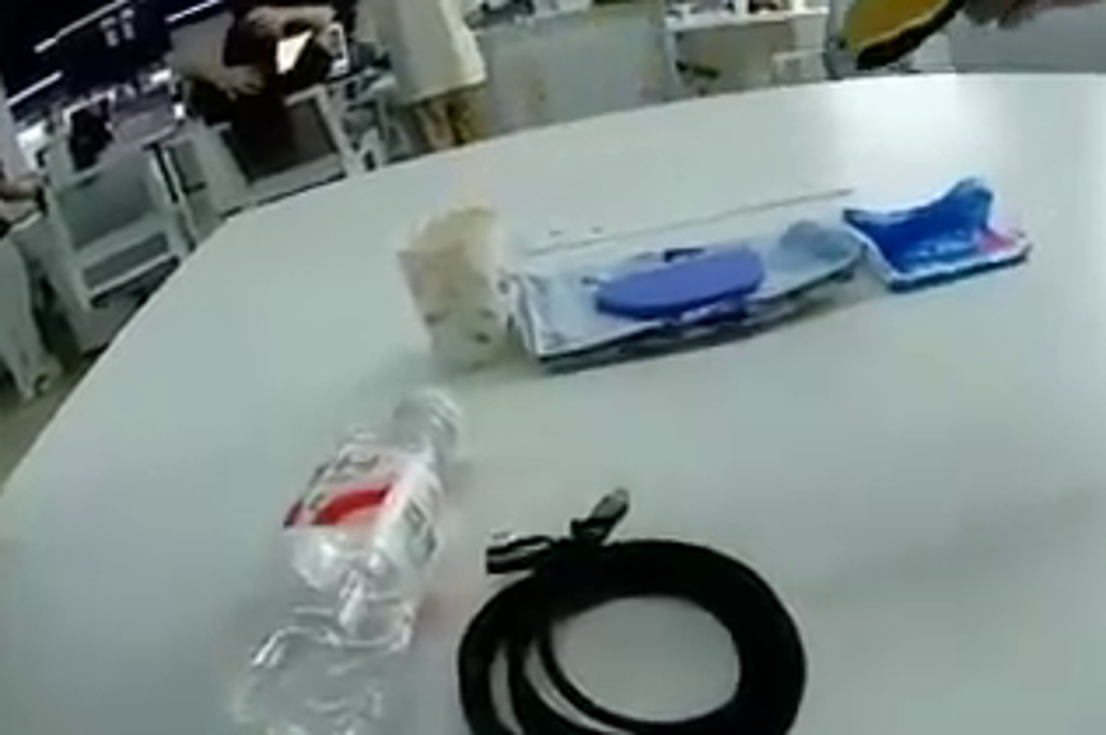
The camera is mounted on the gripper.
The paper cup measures 5.6 cm across.
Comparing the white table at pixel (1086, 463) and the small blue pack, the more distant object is the small blue pack.
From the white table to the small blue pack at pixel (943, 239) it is 23.9 cm.
